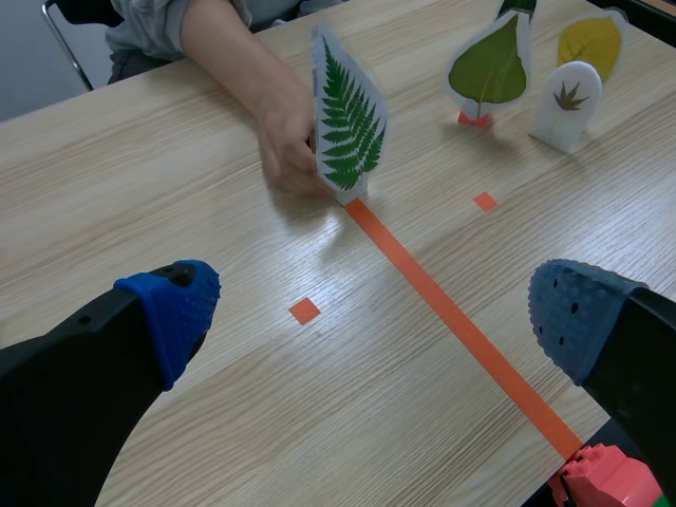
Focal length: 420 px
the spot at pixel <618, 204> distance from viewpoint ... 42cm.
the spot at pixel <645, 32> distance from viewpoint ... 59cm.
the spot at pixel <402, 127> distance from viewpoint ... 47cm.
